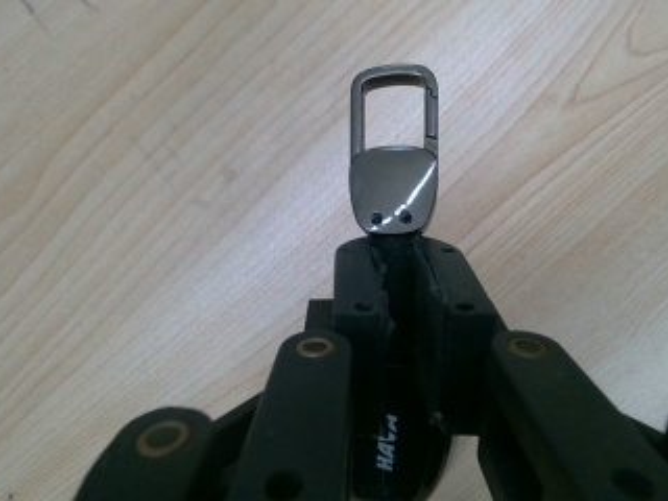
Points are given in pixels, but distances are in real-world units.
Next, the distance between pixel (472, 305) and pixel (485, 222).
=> ~9.6cm
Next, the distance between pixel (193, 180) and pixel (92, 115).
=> ~5.2cm
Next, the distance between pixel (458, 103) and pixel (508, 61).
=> ~2.4cm
